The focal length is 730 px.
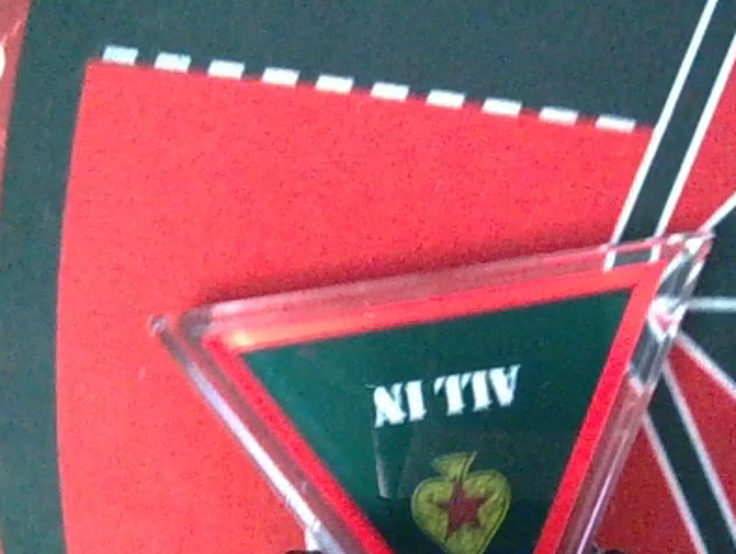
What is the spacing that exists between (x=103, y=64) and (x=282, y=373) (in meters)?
0.050

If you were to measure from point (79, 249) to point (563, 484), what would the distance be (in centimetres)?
7.4

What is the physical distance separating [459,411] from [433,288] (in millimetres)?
17

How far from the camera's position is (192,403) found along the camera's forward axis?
102 millimetres

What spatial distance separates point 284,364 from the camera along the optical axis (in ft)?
0.321

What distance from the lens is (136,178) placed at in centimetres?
10.5

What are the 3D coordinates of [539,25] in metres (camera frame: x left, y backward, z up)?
(-0.023, -0.098, 0.034)

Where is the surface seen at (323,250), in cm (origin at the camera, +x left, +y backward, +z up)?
(0.6, -10.0, 0.3)

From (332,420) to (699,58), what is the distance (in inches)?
2.69

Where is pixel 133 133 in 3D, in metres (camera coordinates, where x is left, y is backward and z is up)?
(0.032, -0.106, 0.020)

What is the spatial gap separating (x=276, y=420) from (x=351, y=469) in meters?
0.012

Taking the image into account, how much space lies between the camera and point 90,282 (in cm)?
10.5

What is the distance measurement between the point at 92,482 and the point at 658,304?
0.081 meters

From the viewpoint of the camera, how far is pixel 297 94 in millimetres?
103

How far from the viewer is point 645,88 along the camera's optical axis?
95mm

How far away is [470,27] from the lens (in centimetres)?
10.0

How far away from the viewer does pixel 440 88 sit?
0.100 m

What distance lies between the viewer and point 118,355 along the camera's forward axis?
4.09 inches
